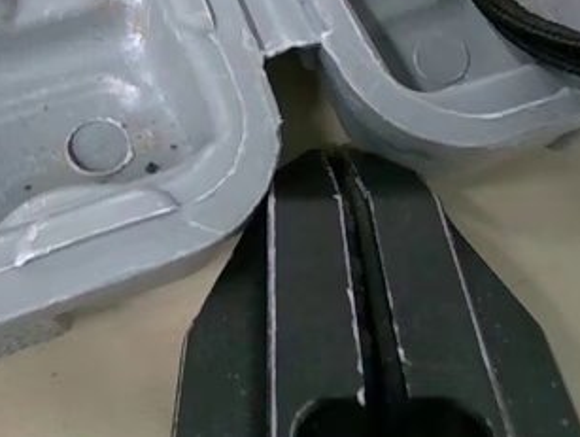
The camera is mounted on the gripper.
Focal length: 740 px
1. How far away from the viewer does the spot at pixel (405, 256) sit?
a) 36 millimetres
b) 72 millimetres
b
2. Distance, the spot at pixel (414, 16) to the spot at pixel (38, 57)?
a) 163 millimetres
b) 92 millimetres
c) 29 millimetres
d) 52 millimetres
d
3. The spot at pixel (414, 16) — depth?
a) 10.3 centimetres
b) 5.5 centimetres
a
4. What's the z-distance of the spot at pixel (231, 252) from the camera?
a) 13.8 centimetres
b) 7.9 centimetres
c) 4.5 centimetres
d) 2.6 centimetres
b
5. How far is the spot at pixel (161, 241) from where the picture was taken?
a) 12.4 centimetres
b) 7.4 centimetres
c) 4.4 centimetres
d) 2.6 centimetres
b
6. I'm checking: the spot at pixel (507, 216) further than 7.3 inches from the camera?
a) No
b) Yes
a
